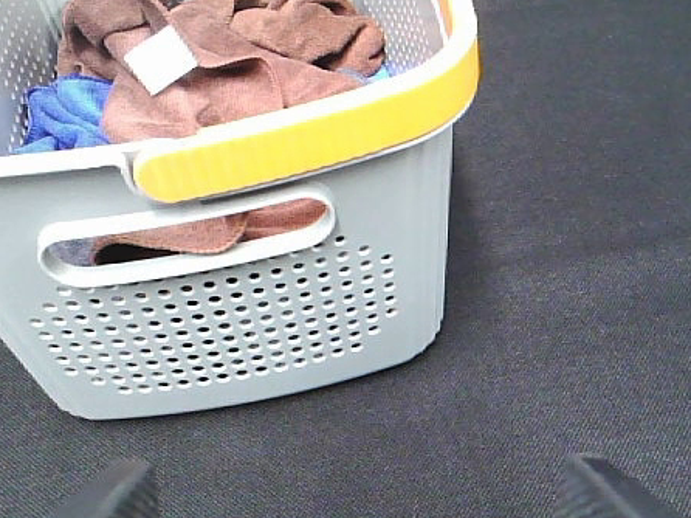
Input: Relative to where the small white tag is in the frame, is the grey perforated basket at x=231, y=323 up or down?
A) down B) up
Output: A
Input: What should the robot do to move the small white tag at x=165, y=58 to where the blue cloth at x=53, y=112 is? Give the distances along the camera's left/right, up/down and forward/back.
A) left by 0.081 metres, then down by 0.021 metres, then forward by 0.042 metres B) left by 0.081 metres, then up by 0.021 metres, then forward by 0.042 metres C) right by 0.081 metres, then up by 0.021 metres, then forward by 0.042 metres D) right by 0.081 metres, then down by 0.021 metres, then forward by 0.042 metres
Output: A
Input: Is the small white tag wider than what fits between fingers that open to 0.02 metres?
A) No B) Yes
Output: B
